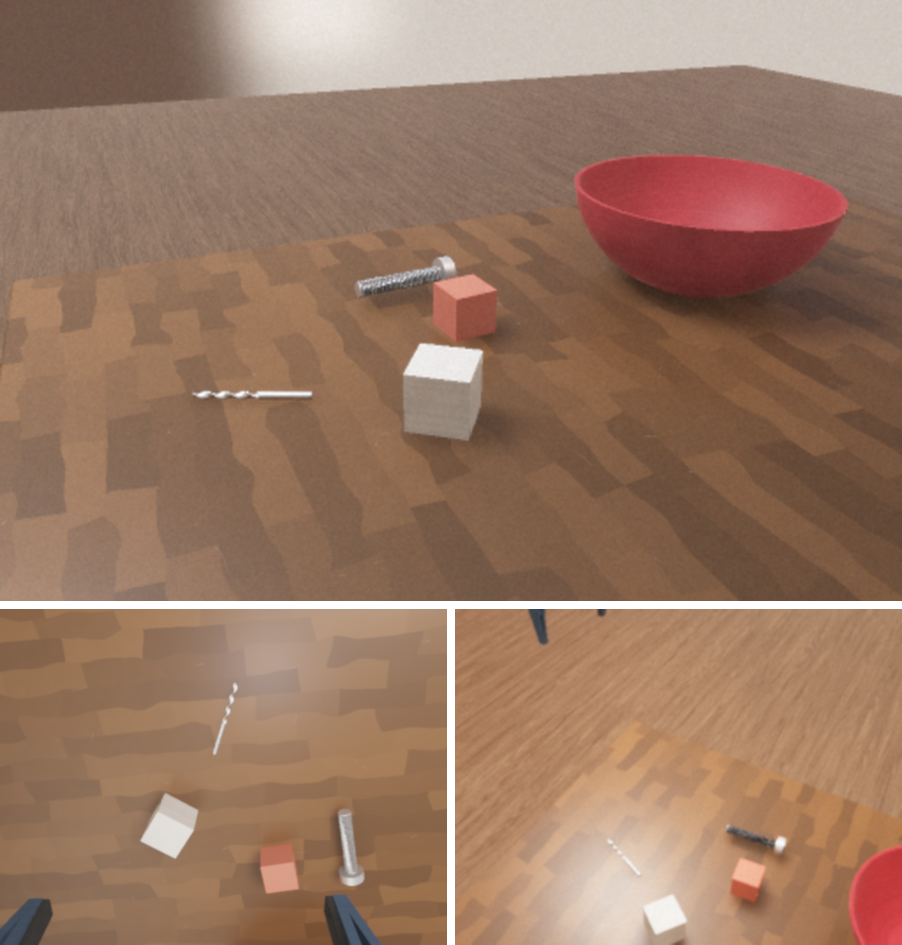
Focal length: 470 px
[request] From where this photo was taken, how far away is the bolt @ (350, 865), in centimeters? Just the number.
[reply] 43.2
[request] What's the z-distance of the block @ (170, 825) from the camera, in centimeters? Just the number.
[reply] 40.6
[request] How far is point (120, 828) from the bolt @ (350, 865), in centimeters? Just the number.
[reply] 22.0
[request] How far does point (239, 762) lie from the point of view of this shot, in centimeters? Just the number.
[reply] 41.4
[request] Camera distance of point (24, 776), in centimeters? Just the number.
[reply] 43.5
